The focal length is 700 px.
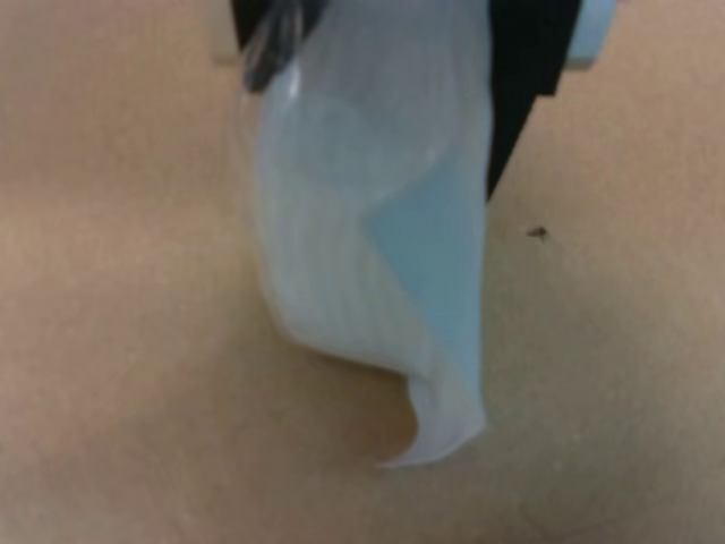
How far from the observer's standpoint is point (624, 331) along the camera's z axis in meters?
0.13

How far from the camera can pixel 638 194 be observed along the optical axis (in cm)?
14.1

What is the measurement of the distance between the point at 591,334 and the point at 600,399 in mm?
12

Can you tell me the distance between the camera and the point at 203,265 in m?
0.12

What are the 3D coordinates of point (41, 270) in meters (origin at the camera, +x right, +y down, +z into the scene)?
(-0.055, 0.000, 0.120)

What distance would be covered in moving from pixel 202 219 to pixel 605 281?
7.5 cm

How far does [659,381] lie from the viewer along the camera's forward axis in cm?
12.2

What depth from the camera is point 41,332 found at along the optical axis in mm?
115

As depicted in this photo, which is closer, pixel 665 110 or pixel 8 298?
pixel 8 298

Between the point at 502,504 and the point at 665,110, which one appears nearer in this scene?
the point at 502,504

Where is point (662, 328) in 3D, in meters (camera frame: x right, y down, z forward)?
(0.053, 0.010, 0.127)

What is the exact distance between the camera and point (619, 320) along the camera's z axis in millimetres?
127

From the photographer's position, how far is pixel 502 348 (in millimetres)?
122

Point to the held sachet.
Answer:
(363,227)

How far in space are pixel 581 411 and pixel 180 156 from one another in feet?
0.28

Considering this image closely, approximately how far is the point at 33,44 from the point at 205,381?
0.08 meters

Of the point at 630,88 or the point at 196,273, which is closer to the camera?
the point at 196,273

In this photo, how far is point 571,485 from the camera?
0.11 meters
